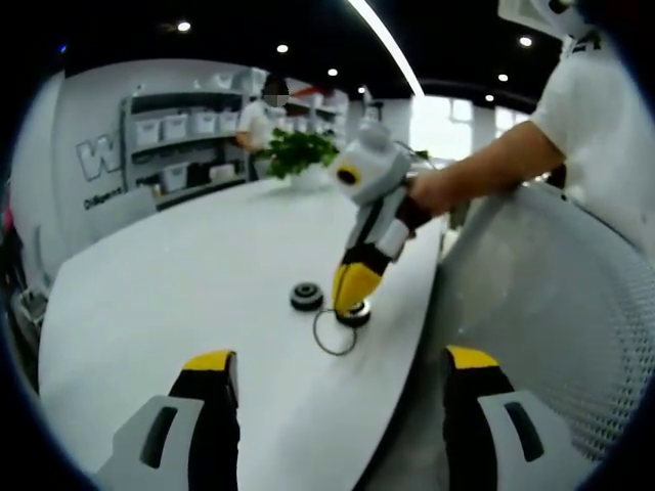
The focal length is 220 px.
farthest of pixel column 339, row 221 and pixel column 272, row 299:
Pixel column 339, row 221.
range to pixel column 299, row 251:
417 mm.
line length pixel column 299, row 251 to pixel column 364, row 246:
236 mm.
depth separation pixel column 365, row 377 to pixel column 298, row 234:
314 mm.
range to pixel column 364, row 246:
202 mm.
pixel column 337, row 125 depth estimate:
4038 mm.
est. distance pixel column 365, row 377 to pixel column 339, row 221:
439 mm.
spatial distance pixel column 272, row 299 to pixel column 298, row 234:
231 mm.
